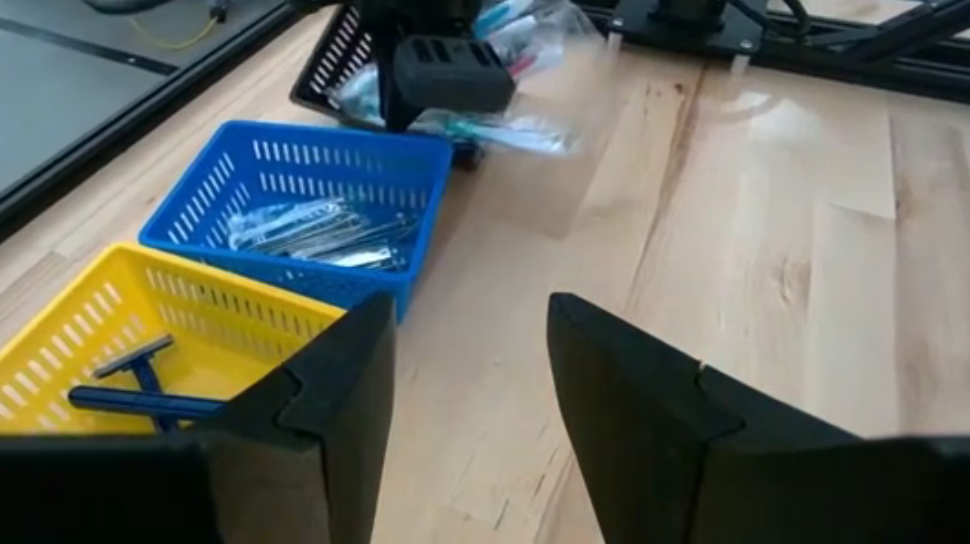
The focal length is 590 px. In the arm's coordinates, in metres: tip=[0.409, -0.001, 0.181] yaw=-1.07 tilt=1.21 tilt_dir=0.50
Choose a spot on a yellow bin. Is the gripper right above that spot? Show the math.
Yellow bin: pixel (154, 351)
Spot straight below the gripper: below the image
Gap right in the image ≈ -0.152 m
Gap up in the image ≈ 0.121 m
Image right, in the arm's axes = (cos(yaw), sin(yaw)) = (cos(-1.07), sin(-1.07)) = (0.480, -0.877)
Image up, in the arm's axes = (-sin(yaw), cos(yaw)) = (0.877, 0.480)
Move = gap right × image right + gap up × image up = -0.152 × (0.480, -0.877) + 0.121 × (0.877, 0.480) = (0.033, 0.191) m
Goal = tip + move = (0.409, -0.001) + (0.033, 0.191) = (0.442, 0.190) m
Distance to move = √(0.033² + 0.191²) = 0.194 m
Lined up (within 0.02 m)? 0.194 ≥ 0.02, so no
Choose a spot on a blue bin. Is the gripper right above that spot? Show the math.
Blue bin: pixel (304, 216)
Spot straight below the gripper: below the image
Gap right in the image ≈ -0.085 m
Gap up in the image ≈ 0.215 m
Image right, in the arm's axes = (cos(yaw), sin(yaw)) = (cos(-1.07), sin(-1.07)) = (0.480, -0.877)
Image up, in the arm's axes = (-sin(yaw), cos(yaw)) = (0.877, 0.480)
Move = gap right × image right + gap up × image up = -0.085 × (0.480, -0.877) + 0.215 × (0.877, 0.480) = (0.148, 0.178) m
Goal = tip + move = (0.409, -0.001) + (0.148, 0.178) = (0.557, 0.177) m
Distance to move = √(0.148² + 0.178²) = 0.231 m
Lined up (within 0.02 m)? 0.231 ≥ 0.02, so no
